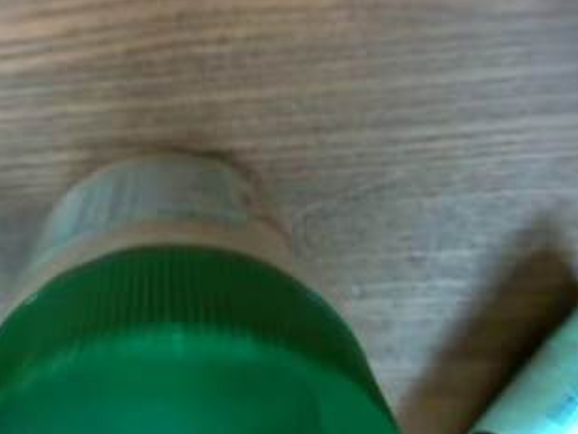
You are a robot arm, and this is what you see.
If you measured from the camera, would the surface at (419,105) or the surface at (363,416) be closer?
The closer one is the surface at (363,416).
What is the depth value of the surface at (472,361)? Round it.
About 7 inches.
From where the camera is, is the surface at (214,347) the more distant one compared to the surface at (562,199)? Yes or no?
no
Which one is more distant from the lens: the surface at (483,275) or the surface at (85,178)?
I'd go with the surface at (483,275).
